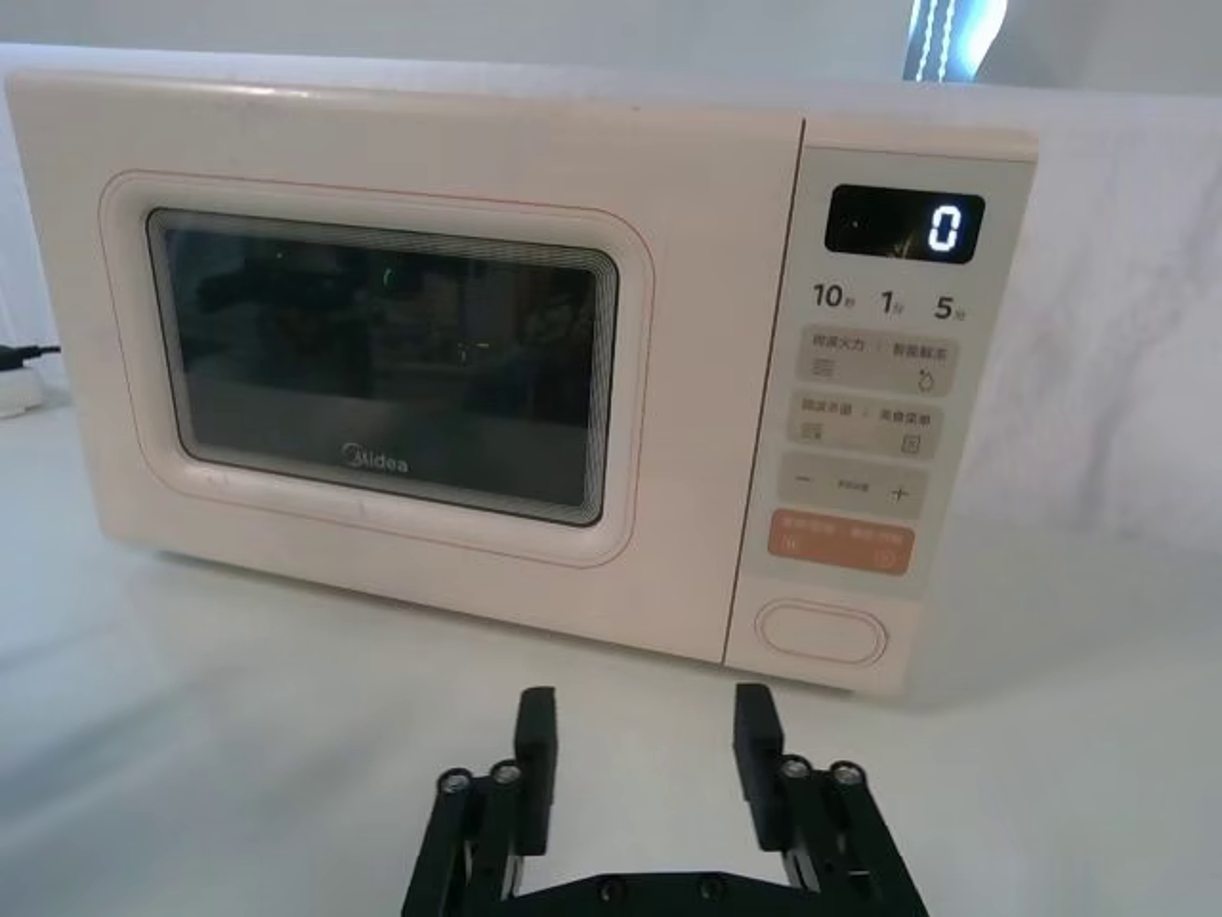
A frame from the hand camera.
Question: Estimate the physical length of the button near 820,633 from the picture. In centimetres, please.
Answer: Approx. 5.8cm.

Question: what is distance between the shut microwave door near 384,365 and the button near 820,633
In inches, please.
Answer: Approx. 9.2in.

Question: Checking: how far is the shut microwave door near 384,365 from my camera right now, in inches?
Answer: Approx. 13.8in.

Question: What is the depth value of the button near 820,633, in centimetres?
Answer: Approx. 33.7cm.

